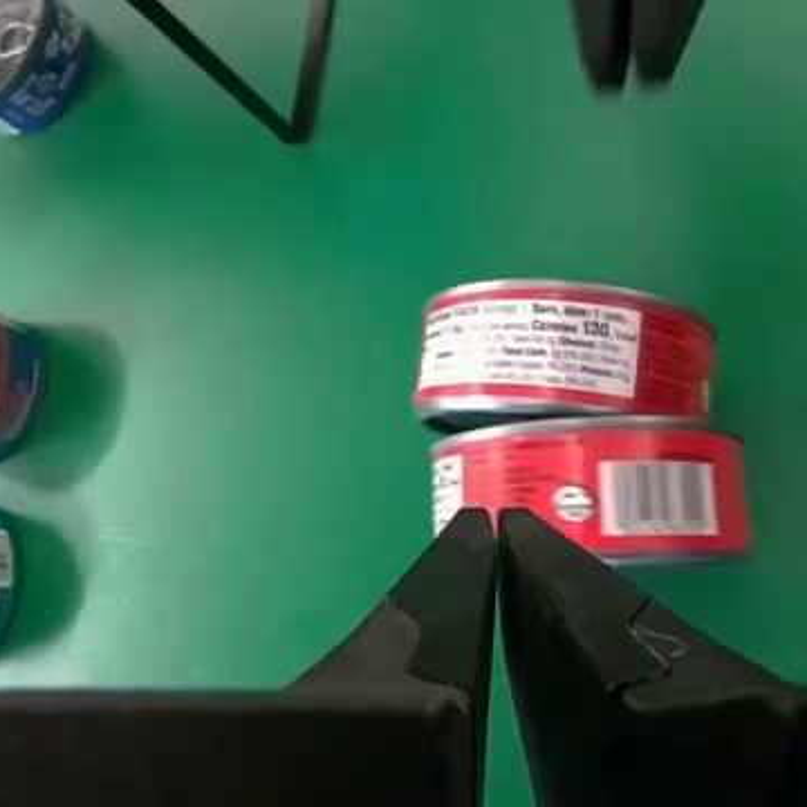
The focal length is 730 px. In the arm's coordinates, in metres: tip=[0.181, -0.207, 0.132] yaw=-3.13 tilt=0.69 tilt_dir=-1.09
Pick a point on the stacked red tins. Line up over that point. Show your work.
Stacked red tins: pixel (586, 444)
Spot straight below the gripper: (612, 569)
Gap right in the image: about 0.006 m (measured parallel to the ground, though from here the point appears left of the landing spot)
Gap up in the image: about 0.025 m
Image right, in the arm's axes = (cos(yaw), sin(yaw)) = (cos(-3.13), sin(-3.13)) = (-1.000, -0.012)
Image up, in the arm's axes = (-sin(yaw), cos(yaw)) = (0.012, -1.000)
Move = gap right * image right + gap up * image up = 0.006 * (-1.000, -0.012) + 0.025 * (0.012, -1.000) = (-0.006, -0.025) m
New position = tip + move = (0.181, -0.207) + (-0.006, -0.025) = (0.175, -0.232) m
Distance to move = sqrt((-0.006)^2 + (-0.025)^2) = 0.026 m
Lined up already (within 0.02 m)? 0.026 >= 0.02, so no
